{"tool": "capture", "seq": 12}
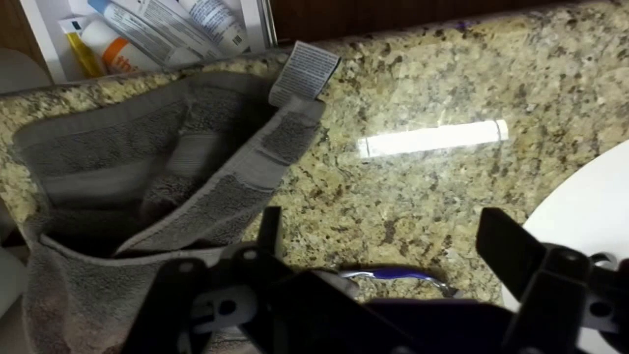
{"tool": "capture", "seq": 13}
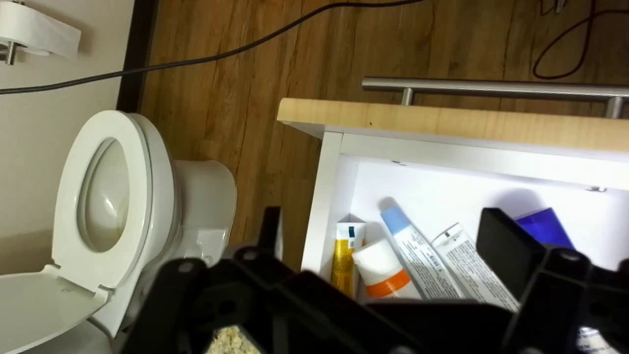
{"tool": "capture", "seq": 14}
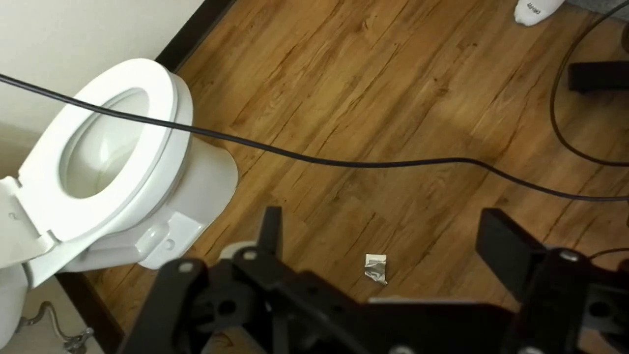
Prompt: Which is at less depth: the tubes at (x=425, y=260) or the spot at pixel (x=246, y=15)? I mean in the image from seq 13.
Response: tubes at (x=425, y=260)

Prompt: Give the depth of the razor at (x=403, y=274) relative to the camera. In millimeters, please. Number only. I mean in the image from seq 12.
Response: 399

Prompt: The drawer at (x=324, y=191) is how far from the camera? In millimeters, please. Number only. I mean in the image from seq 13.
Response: 281

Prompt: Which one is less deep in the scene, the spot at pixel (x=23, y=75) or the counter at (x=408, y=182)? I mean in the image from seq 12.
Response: counter at (x=408, y=182)

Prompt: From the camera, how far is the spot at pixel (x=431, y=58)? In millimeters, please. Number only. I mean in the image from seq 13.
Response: 1029

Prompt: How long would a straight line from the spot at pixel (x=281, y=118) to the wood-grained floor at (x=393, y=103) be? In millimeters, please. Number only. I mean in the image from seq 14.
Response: 372

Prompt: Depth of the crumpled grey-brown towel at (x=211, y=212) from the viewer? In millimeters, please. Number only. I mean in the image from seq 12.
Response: 311

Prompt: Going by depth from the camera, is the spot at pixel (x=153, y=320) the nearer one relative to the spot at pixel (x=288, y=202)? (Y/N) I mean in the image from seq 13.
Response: Y.

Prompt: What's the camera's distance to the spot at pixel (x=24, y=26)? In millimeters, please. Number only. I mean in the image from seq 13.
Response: 1130

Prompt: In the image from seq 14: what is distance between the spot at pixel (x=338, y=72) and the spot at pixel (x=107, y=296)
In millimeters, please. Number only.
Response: 1086

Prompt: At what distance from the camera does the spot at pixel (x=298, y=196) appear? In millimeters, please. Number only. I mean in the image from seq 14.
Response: 1120

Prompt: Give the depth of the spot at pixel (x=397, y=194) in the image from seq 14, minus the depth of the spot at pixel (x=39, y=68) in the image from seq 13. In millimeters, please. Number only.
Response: -227

